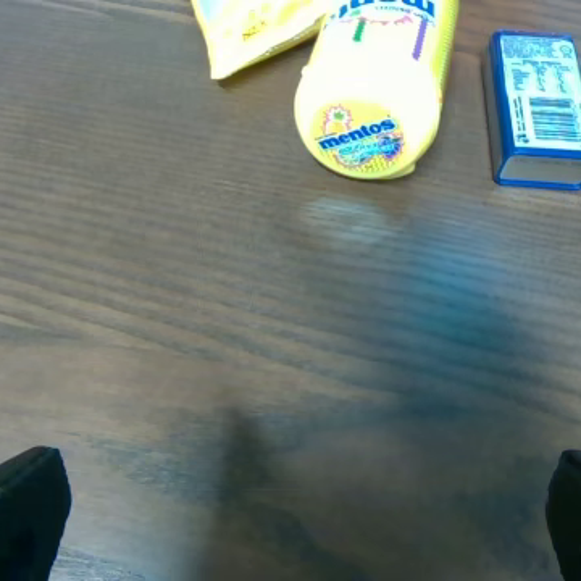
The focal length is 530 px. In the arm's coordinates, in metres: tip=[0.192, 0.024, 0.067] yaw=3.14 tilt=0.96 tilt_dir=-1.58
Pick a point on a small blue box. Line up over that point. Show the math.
Small blue box: pixel (546, 150)
Where the gripper would land: (297, 521)
Offset right in the image ≈ 0.099 m
Offset up in the image ≈ 0.135 m
Image right, in the arm's axes = (cos(yaw), sin(yaw)) = (cos(3.14), sin(3.14)) = (-1.000, 0.002)
Image up, in the arm's axes = (-sin(yaw), cos(yaw)) = (-0.002, -1.000)
Move = offset right × image right + offset up × image up = 0.099 × (-1.000, 0.002) + 0.135 × (-0.002, -1.000) = (-0.099, -0.135) m
New position = tip + move = (0.192, 0.024) + (-0.099, -0.135) = (0.093, -0.111) m
Distance to move = √((-0.099)² + (-0.135)²) = 0.167 m
Already lined up (within 0.02 m)? 0.167 ≥ 0.02, so no
